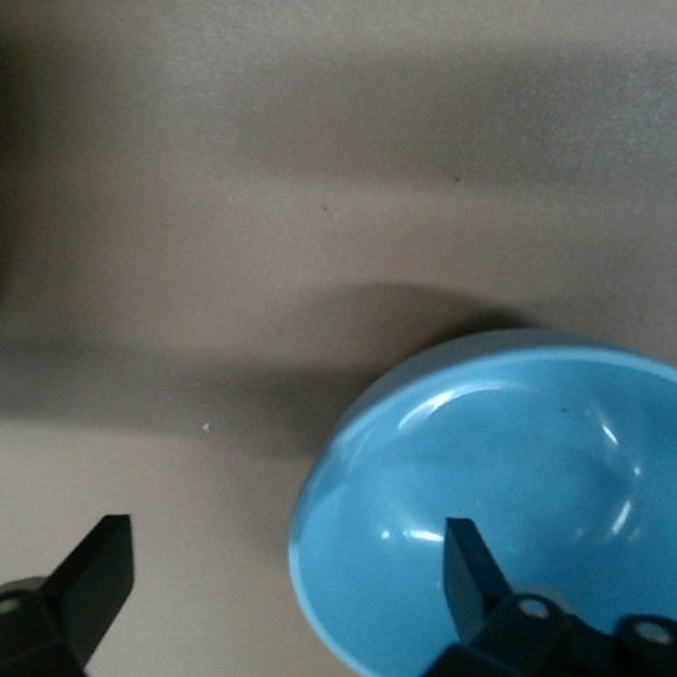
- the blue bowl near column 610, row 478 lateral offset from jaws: right 0.110 m
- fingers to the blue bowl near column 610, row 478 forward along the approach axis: 0.025 m
